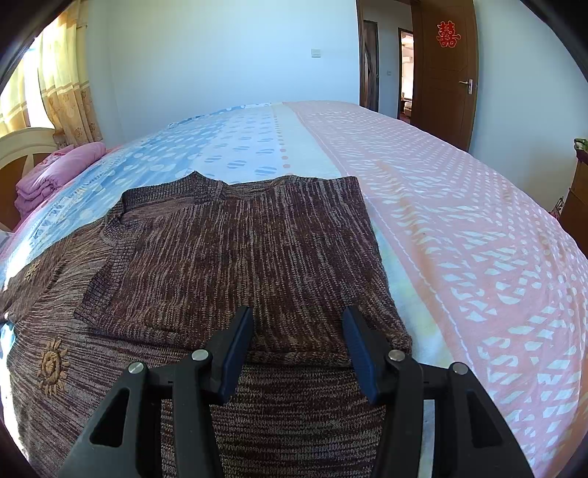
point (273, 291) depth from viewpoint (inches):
5
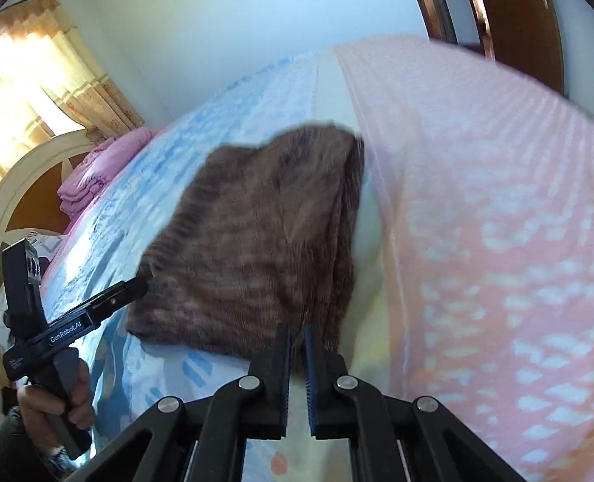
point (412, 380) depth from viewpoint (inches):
4
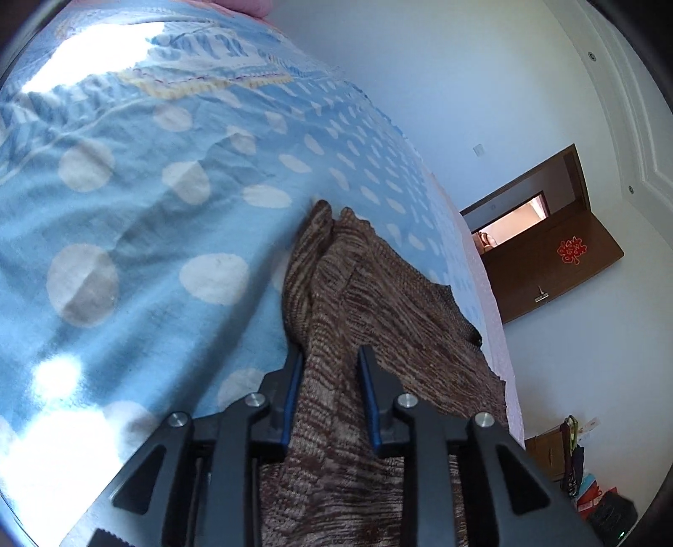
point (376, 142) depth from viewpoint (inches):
18
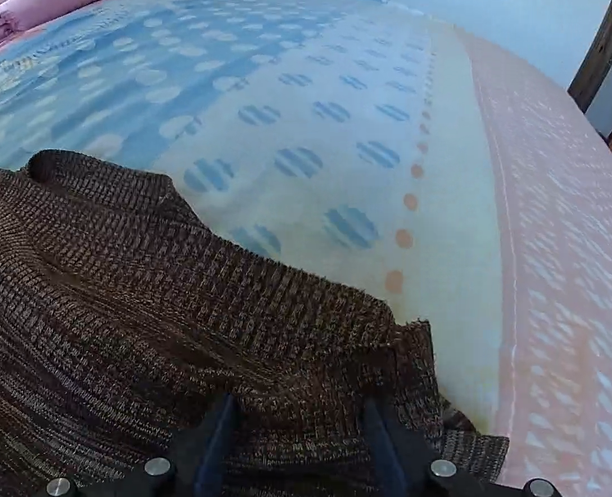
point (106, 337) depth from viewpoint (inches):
4
